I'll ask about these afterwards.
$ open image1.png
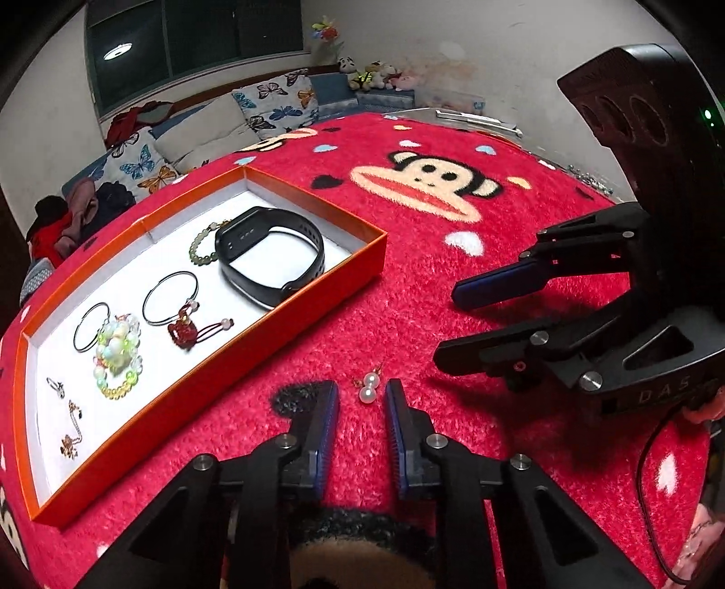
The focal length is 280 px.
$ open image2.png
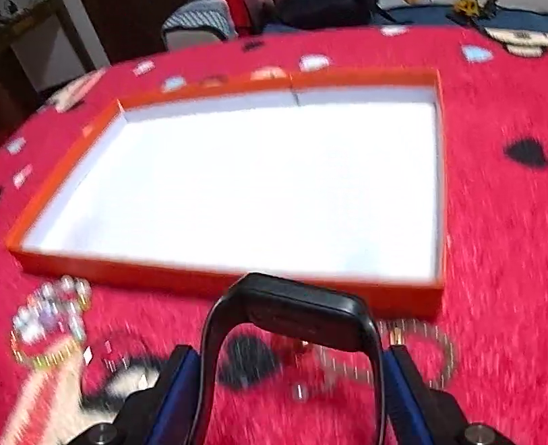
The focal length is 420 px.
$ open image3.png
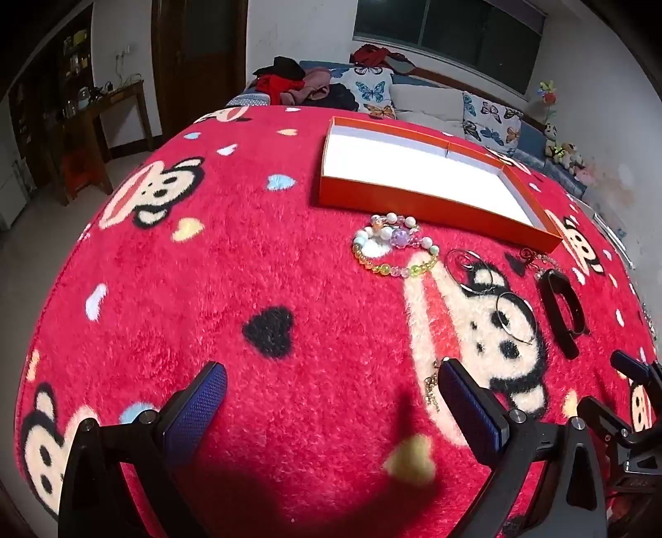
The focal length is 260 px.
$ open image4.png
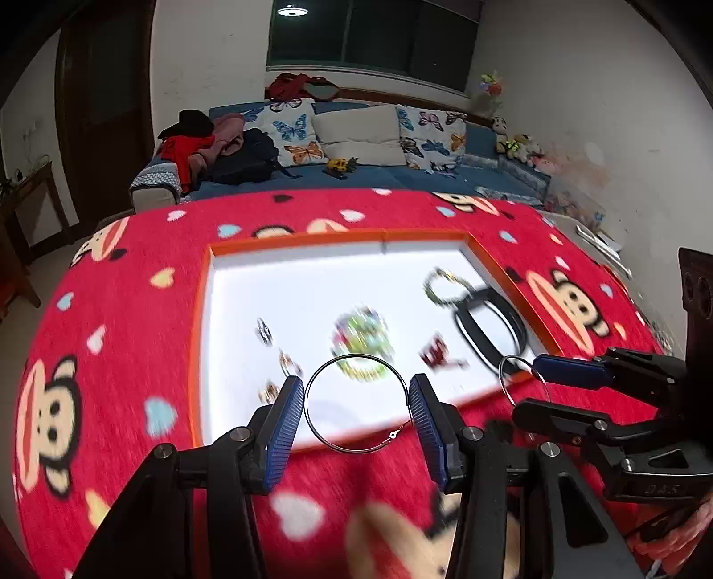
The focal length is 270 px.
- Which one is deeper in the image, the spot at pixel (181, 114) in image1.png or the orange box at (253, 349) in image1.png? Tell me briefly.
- The more distant is the spot at pixel (181, 114) in image1.png.
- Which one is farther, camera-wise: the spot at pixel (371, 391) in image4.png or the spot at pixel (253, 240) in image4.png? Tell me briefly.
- The spot at pixel (253, 240) in image4.png, it's more distant.
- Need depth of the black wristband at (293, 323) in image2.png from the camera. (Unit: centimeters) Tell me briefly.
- Estimated at 12.0 centimetres.
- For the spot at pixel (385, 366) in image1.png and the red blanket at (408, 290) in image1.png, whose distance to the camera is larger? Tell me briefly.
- The red blanket at (408, 290) in image1.png lies farther out.
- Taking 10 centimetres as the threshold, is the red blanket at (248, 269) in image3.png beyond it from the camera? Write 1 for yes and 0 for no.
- 1
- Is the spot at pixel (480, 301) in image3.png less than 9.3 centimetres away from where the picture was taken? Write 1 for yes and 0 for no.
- 0
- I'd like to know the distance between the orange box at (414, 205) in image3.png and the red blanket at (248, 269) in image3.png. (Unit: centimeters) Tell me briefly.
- Roughly 14.9 centimetres.
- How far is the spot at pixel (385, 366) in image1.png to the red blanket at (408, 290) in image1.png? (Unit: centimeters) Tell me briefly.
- Roughly 5.4 centimetres.
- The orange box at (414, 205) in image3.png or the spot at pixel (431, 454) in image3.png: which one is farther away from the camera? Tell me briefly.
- The orange box at (414, 205) in image3.png is the farther one.
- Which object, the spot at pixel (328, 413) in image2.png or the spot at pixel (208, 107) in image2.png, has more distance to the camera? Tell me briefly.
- The spot at pixel (208, 107) in image2.png.
